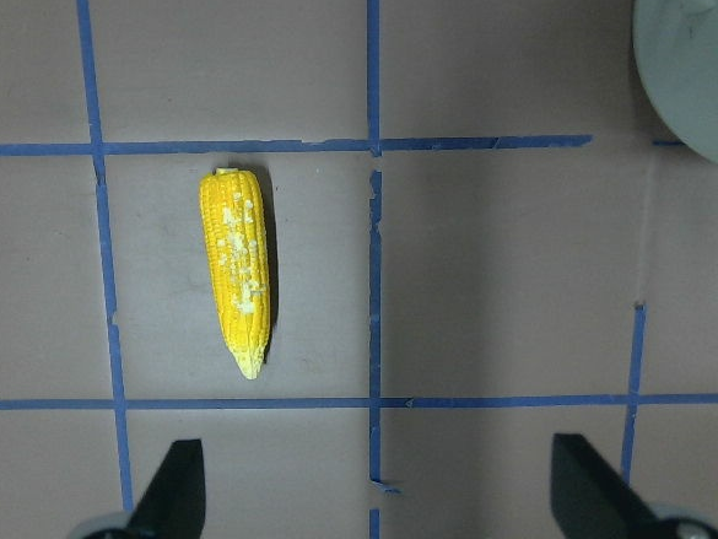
How far is the corn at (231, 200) from the end of the gripper fingers? Use a full sentence. From the fingertips, the distance to the corn comes to 31.7 cm.
